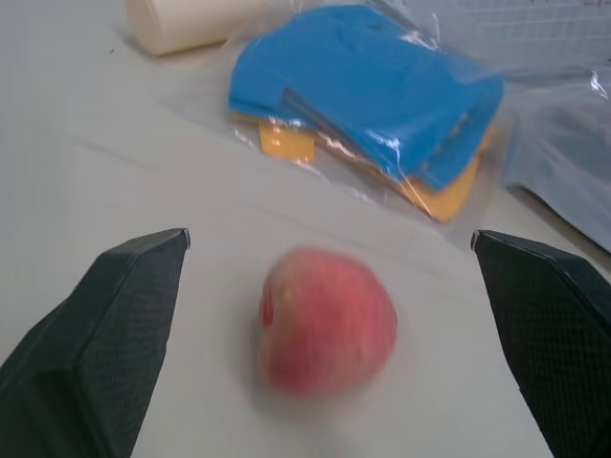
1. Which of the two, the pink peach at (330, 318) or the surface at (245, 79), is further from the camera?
The surface at (245, 79)
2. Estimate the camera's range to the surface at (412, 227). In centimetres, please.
25 centimetres
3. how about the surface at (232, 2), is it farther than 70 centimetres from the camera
No
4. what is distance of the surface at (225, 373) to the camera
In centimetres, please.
16 centimetres
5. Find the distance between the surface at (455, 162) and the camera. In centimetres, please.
26 centimetres
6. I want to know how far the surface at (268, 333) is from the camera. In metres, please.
0.14 metres
